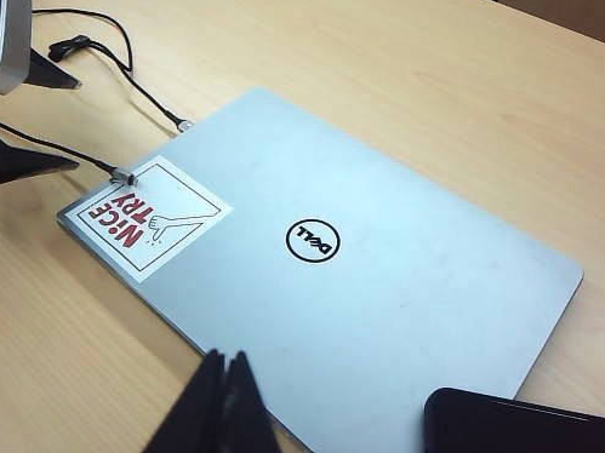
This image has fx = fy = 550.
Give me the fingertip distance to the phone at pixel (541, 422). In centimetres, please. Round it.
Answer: 29 centimetres
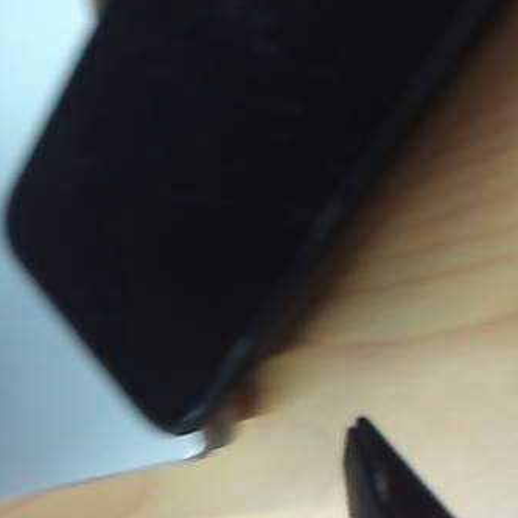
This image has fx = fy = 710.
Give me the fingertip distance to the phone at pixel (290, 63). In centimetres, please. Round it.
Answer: 8 centimetres
